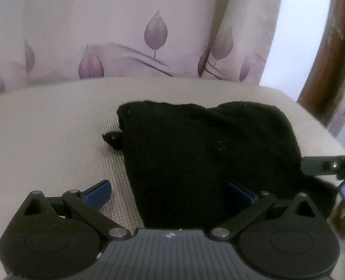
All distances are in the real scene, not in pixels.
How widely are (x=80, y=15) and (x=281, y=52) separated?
62.5 cm

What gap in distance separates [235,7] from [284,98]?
14.10 inches

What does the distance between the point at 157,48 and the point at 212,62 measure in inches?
5.70

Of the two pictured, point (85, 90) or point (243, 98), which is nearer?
point (85, 90)

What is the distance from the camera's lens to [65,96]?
26.3cm

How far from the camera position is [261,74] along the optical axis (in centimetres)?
51.9

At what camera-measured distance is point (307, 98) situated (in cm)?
75.8

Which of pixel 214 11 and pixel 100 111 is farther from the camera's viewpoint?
pixel 214 11

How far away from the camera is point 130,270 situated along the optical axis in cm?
4.1

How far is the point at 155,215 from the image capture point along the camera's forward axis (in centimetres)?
12.1

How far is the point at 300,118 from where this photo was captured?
0.402m

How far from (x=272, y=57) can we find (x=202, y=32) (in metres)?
0.301

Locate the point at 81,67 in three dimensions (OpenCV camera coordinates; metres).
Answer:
(-0.194, -0.153, 0.314)

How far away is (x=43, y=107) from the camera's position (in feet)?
0.752

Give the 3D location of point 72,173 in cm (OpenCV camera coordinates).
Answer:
(-10.6, 3.6, 16.3)

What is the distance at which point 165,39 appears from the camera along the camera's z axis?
1.137 ft

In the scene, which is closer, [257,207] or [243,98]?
[257,207]

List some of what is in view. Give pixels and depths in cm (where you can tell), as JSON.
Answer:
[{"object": "table", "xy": [55, 129], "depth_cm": 20.2}, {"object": "black garment", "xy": [207, 153]}]
